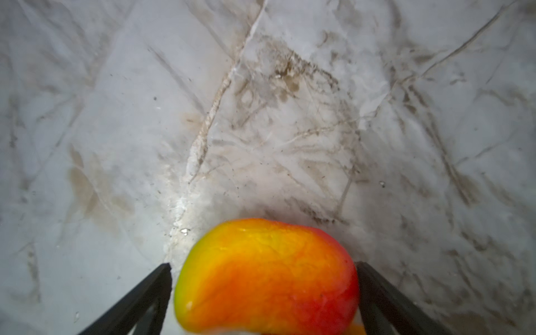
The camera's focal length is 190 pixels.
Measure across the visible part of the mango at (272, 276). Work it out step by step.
Physical size ≈ 7.8 cm
Opposite edges: (180, 275), (357, 278)
Apparent size = sqrt((357 - 180)^2 + (278 - 275)^2) = 177 px
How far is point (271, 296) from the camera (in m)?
0.073
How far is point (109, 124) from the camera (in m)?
0.123
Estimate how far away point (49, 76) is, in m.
0.126
